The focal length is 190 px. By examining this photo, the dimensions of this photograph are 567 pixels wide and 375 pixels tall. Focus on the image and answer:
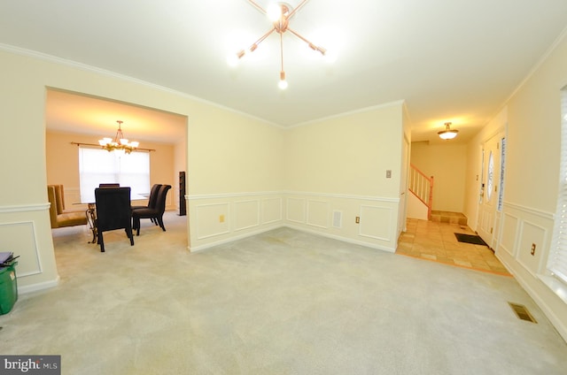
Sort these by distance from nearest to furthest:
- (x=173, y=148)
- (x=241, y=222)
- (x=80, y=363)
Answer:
(x=80, y=363) → (x=241, y=222) → (x=173, y=148)

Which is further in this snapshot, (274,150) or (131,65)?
(274,150)

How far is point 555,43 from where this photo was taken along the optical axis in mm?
1739

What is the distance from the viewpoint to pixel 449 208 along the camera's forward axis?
20.3 feet

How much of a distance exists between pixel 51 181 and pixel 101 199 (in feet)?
13.8

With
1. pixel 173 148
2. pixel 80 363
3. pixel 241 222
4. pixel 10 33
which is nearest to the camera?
pixel 80 363

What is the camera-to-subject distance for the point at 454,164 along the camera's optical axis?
6.10 metres

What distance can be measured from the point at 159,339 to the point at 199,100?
3072mm

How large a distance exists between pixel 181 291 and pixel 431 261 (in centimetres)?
337

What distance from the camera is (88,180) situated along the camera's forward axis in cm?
579

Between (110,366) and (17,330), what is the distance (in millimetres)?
1005

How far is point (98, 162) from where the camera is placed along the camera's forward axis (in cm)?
593

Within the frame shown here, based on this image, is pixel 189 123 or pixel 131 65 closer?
pixel 131 65

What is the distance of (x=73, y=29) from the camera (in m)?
1.65

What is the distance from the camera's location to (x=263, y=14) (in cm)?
147

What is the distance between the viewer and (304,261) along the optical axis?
9.14ft

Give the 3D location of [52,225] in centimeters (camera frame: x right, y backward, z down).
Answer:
(-410, -340, 67)

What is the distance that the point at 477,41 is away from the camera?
5.62 ft

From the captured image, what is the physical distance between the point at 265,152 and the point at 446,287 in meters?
3.64

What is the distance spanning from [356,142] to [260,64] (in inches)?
87.4

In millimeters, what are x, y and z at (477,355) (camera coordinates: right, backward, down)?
(1340, -1323, 1162)

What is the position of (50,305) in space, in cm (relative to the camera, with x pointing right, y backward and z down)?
(-216, -178, 110)

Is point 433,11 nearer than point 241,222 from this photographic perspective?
Yes
